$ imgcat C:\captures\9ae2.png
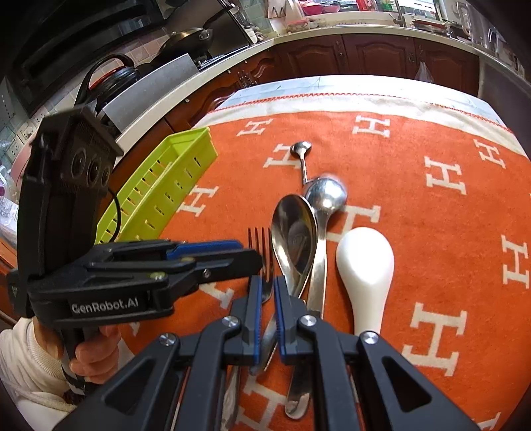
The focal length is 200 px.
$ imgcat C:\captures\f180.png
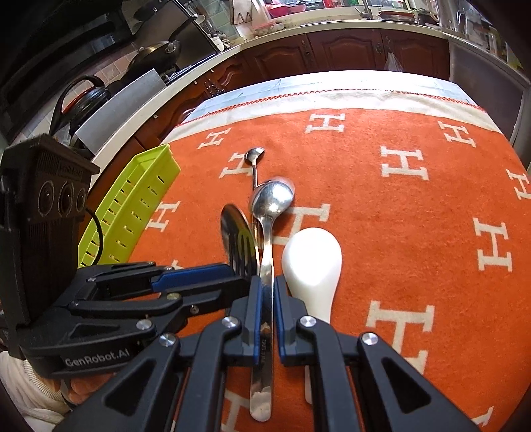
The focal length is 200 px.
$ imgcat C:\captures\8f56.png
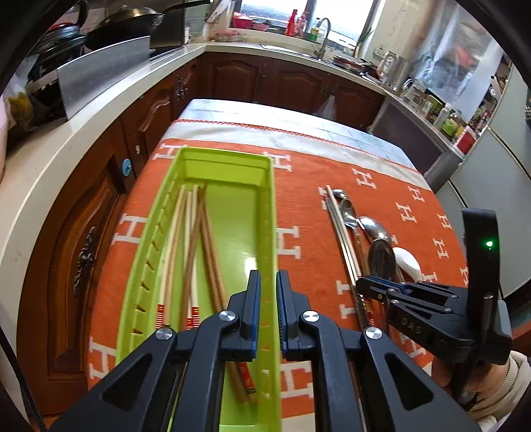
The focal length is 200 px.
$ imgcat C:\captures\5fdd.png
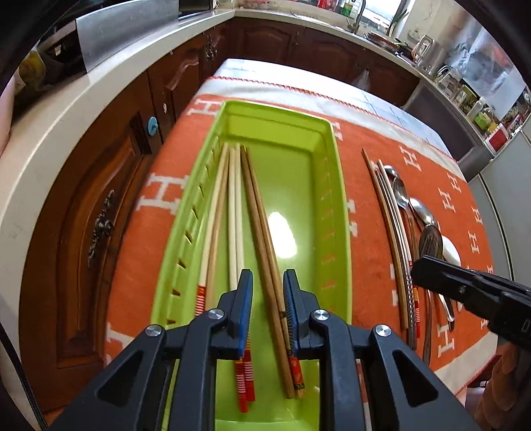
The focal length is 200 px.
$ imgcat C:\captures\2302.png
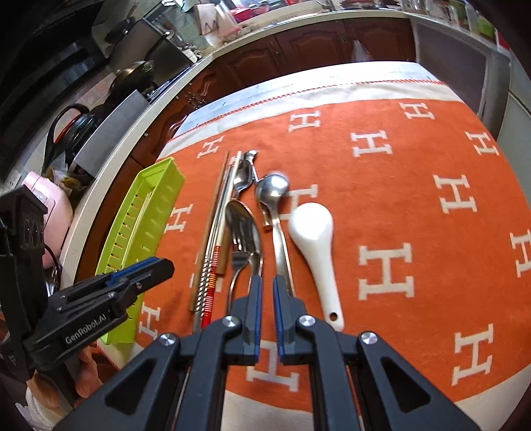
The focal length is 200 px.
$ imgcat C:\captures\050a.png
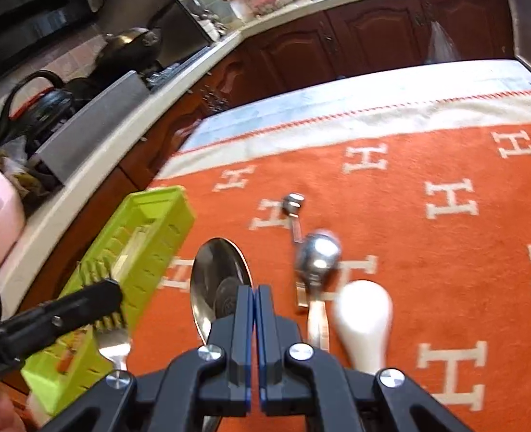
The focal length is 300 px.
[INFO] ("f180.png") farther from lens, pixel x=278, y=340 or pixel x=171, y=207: Pixel x=171, y=207
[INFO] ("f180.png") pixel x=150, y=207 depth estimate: 241 millimeters
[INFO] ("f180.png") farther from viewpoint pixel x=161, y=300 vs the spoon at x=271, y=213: The spoon at x=271, y=213
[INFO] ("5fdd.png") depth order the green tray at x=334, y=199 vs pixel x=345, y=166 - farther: Pixel x=345, y=166
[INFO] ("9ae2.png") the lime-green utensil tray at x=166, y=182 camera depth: 215 millimeters
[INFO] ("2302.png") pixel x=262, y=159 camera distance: 259 millimeters
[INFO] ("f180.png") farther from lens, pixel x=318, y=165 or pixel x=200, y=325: Pixel x=318, y=165
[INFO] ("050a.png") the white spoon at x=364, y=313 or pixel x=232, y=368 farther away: The white spoon at x=364, y=313
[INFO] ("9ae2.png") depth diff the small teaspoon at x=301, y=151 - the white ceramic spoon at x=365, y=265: 98 millimeters
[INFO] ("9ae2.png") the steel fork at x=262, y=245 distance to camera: 153 millimeters
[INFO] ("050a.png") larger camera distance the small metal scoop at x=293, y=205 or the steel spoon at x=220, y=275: The small metal scoop
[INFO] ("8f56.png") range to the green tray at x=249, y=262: 209 millimeters
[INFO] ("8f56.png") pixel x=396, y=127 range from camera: 874 millimeters
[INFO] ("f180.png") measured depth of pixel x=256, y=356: 67 millimeters
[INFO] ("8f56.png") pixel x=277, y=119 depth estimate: 425 millimeters
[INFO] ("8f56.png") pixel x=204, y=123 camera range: 351 millimeters
